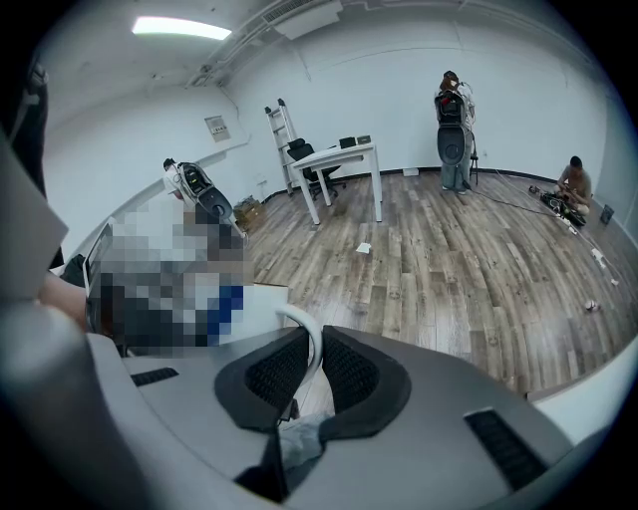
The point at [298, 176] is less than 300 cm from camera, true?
yes
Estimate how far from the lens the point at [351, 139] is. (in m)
Around 1.199 m.
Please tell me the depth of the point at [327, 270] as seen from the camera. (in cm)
Maybe 124.1 cm.
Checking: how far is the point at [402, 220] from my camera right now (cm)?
About 140.6 cm from the camera.
